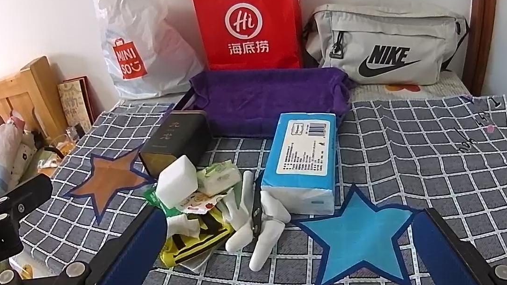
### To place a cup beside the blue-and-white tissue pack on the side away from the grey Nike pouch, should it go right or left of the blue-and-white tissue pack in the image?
Left

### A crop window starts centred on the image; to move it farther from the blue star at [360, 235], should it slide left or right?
Left

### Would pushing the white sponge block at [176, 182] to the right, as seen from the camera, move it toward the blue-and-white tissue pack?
Yes

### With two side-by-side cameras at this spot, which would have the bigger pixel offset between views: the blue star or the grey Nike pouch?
The blue star

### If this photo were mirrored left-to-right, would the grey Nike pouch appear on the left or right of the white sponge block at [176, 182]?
Left

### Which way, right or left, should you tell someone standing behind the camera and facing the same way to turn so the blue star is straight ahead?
Right

